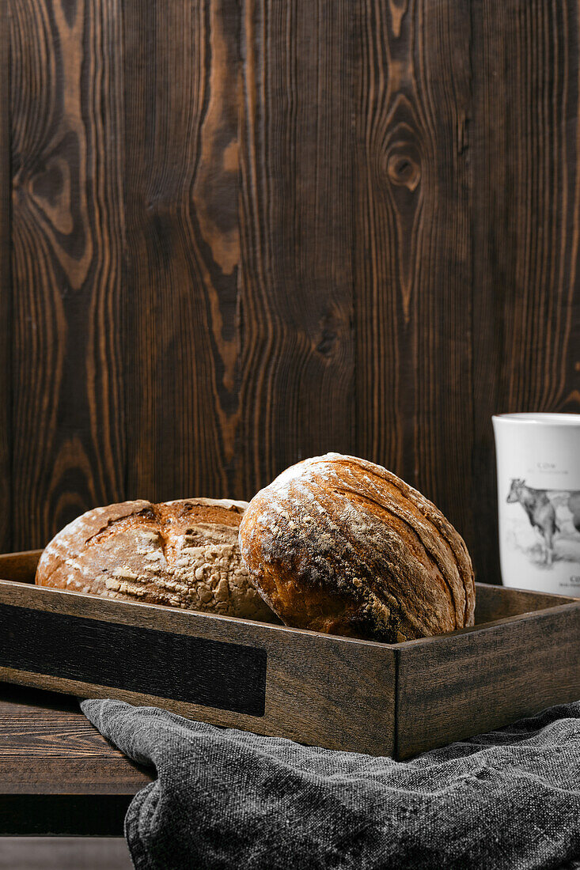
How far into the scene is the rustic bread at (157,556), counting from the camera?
~108.8 centimetres
